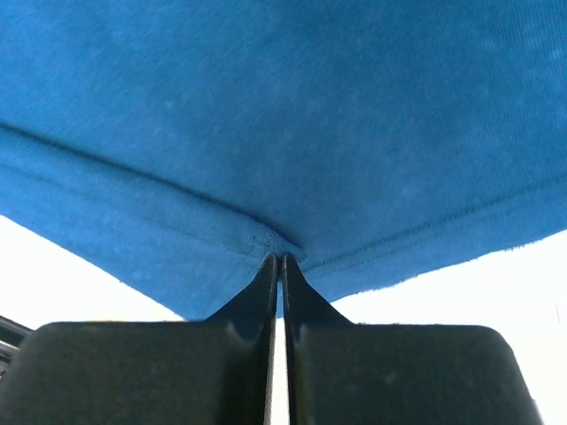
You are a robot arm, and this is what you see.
The distance from the camera to the blue t-shirt at (x=292, y=115) is 11 cm.
From the lens, the spot at pixel (x=262, y=140) is about 12 cm away.
In the depth comparison of the spot at pixel (x=217, y=229) and the spot at pixel (x=35, y=402), the closer one is the spot at pixel (x=35, y=402).
The spot at pixel (x=548, y=293) and the blue t-shirt at (x=292, y=115) are 14 cm apart.
Of the spot at pixel (x=279, y=63) and the spot at pixel (x=430, y=272), the one farther from the camera is the spot at pixel (x=430, y=272).
